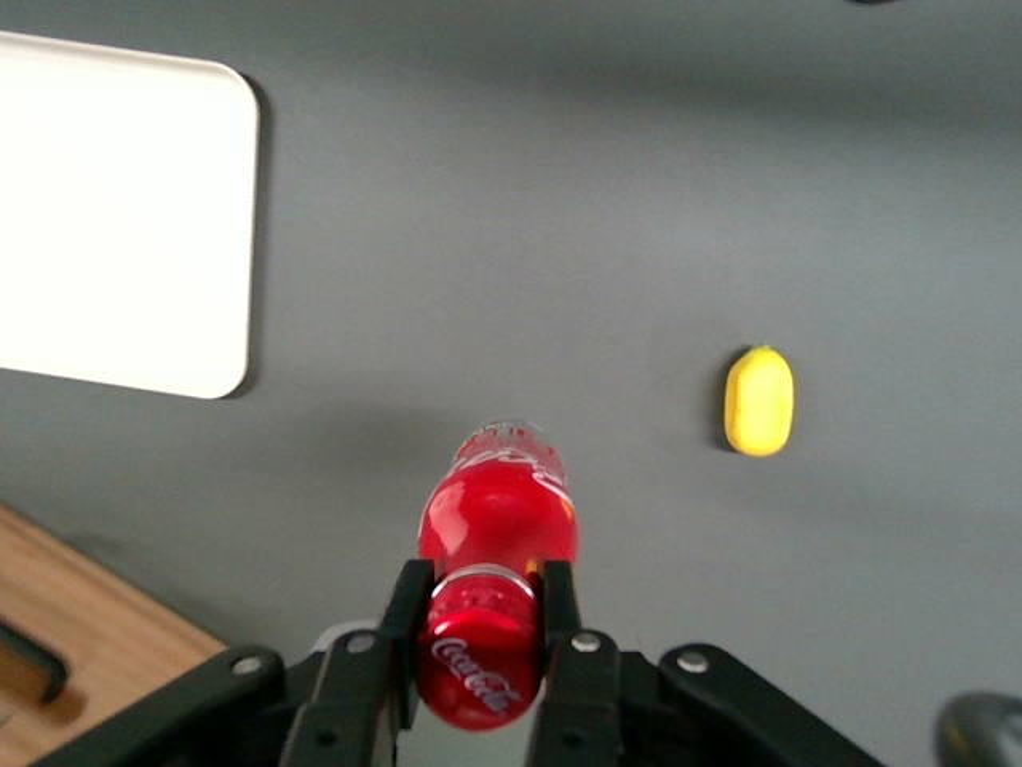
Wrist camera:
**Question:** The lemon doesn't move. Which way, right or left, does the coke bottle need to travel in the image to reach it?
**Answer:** right

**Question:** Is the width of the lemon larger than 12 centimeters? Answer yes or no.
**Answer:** No.

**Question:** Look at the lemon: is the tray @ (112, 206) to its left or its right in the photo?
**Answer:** left

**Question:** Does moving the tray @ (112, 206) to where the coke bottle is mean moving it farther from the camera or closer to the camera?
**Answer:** closer

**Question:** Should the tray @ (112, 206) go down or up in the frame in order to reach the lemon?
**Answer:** down

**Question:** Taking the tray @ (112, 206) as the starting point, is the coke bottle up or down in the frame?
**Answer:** down

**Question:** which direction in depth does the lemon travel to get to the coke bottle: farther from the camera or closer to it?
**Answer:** closer

